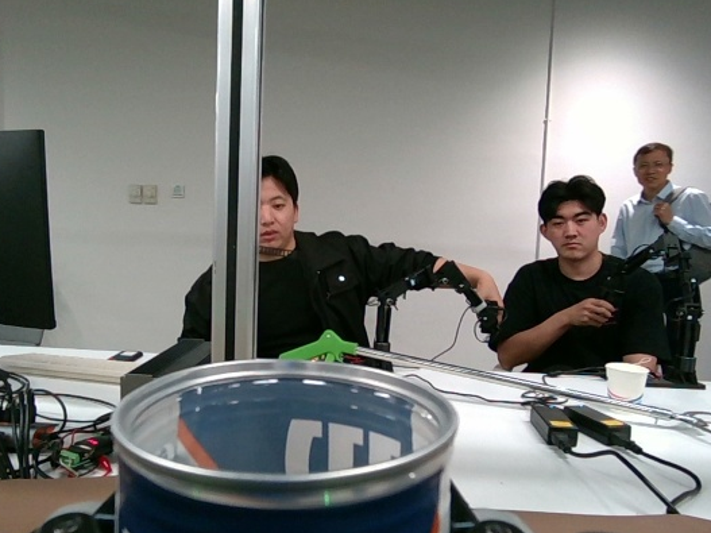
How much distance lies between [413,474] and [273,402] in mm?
64

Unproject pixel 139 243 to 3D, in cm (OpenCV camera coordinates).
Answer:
(-145.9, -15.3, 346.5)

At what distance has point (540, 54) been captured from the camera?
344.2 centimetres

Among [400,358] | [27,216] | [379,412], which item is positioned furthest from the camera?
[400,358]

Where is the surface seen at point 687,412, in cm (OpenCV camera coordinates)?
(60.2, 26.6, 96.1)

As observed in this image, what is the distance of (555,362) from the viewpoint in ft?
5.18

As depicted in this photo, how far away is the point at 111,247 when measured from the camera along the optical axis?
3.46m

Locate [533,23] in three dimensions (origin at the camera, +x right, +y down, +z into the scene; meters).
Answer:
(1.124, -1.535, 3.431)

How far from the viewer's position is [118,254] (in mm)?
3465

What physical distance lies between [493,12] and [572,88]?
0.70m

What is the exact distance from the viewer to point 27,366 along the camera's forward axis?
101.0cm

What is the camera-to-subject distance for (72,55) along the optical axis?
337.4 cm

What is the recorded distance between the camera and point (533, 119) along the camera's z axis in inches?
136.46

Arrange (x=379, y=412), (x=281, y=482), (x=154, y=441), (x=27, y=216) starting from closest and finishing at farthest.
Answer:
(x=281, y=482), (x=154, y=441), (x=379, y=412), (x=27, y=216)

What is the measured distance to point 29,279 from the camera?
79.7 cm

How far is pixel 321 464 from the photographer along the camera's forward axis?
146 millimetres

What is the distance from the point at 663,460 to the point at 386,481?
2.664ft

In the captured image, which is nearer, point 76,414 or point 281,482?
point 281,482

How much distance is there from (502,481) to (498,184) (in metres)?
3.02

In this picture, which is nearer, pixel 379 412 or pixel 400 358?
pixel 379 412

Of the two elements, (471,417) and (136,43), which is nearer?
(471,417)

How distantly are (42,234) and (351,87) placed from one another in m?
2.91
